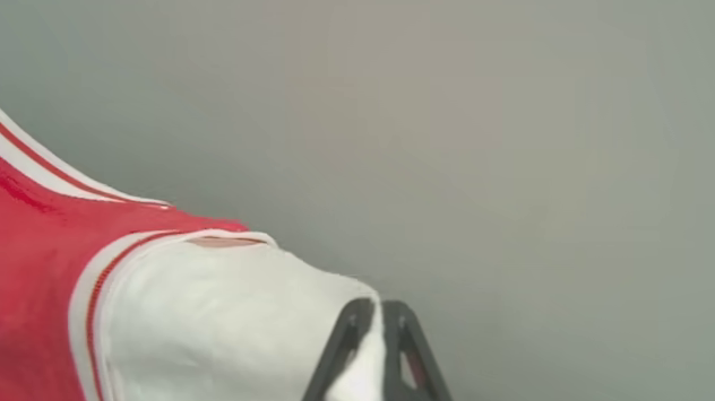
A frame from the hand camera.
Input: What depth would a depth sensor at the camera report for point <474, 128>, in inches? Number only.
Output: 16.1
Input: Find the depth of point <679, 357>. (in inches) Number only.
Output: 17.3
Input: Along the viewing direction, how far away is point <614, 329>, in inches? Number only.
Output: 17.7
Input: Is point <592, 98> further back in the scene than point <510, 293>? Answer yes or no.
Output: no
